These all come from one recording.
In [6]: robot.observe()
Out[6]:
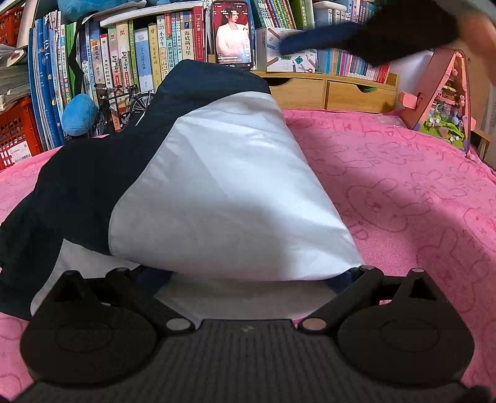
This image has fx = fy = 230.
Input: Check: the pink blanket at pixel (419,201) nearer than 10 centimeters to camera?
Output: no
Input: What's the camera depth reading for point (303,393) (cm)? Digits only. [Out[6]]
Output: 3.5
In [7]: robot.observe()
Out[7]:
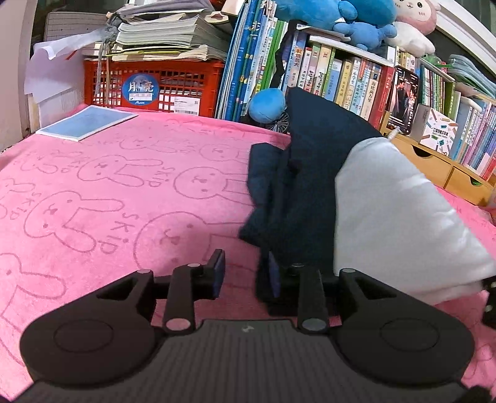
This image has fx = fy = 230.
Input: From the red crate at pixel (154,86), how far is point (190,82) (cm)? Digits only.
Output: 8.6
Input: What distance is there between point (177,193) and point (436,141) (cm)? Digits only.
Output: 57.0
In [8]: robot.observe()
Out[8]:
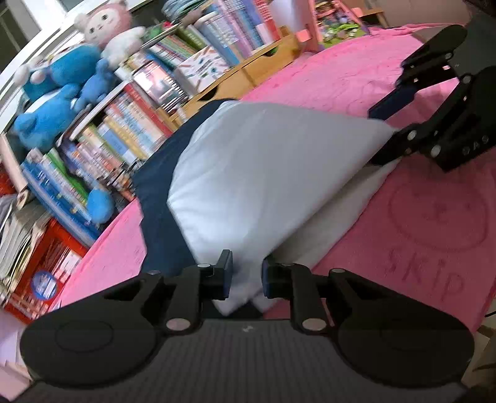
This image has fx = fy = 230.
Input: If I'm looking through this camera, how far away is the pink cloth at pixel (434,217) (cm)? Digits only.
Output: 11.2
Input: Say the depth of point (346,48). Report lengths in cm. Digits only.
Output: 43.9
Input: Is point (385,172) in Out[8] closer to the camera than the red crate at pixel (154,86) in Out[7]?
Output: yes
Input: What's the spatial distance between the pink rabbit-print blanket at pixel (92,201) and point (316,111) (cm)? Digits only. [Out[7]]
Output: 26.5
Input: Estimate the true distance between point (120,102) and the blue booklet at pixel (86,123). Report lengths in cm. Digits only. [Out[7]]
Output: 11.9
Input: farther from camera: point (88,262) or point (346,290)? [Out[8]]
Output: point (88,262)
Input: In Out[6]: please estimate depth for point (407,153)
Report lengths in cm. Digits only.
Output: 32.1
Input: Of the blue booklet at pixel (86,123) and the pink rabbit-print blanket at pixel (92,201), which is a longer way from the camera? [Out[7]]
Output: blue booklet
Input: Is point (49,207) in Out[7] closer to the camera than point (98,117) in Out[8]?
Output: yes
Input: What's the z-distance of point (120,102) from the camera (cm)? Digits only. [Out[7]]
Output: 45.7
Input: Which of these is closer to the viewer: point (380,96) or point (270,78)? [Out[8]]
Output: point (380,96)
